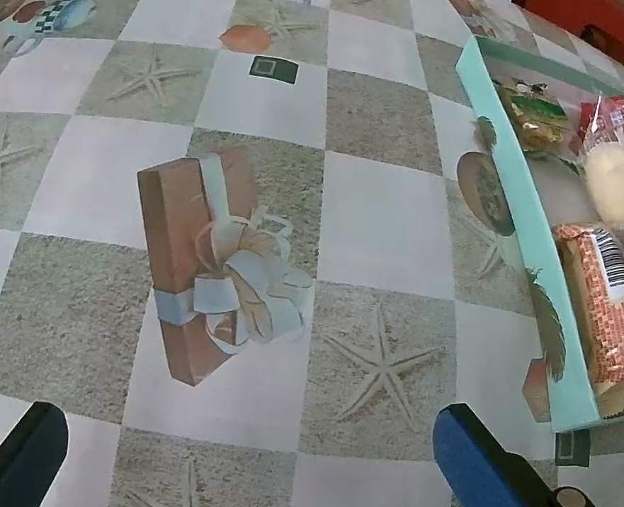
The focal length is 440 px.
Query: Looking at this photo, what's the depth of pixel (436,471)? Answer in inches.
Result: Roughly 5.8 in
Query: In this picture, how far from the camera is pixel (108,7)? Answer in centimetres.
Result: Roughly 22.6 cm
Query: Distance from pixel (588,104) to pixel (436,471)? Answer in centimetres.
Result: Roughly 29.7 cm
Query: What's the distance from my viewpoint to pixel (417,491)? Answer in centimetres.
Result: Roughly 14.2 cm
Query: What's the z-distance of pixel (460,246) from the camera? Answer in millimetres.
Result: Roughly 194 mm
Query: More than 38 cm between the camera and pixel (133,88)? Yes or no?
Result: No
